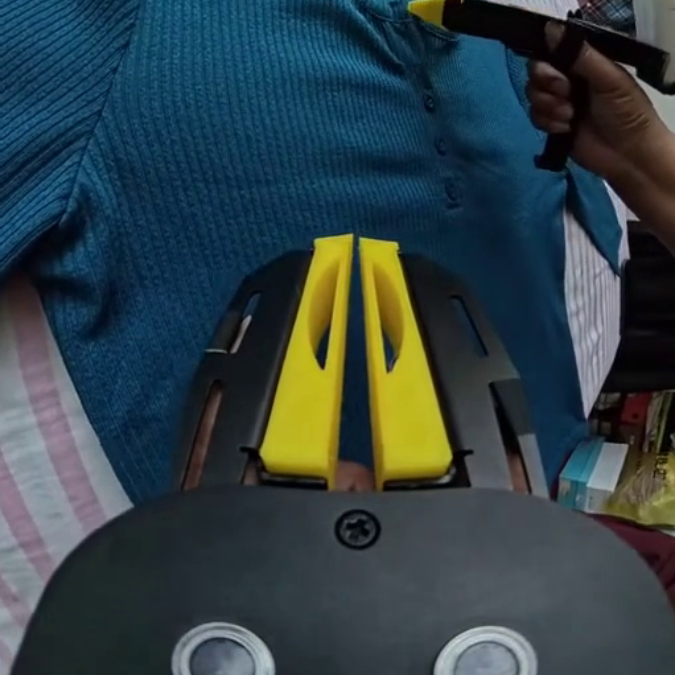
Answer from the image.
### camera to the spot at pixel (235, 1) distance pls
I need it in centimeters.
13.7

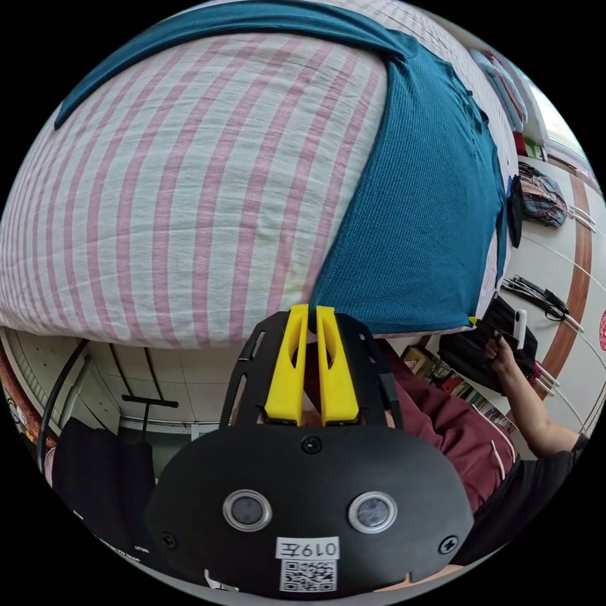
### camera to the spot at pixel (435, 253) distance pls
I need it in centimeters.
23.2

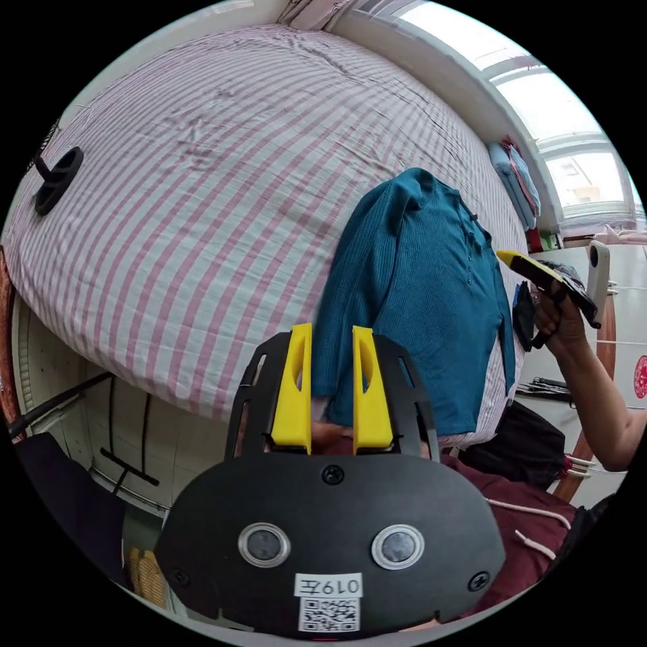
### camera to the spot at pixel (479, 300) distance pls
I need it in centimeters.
44.2

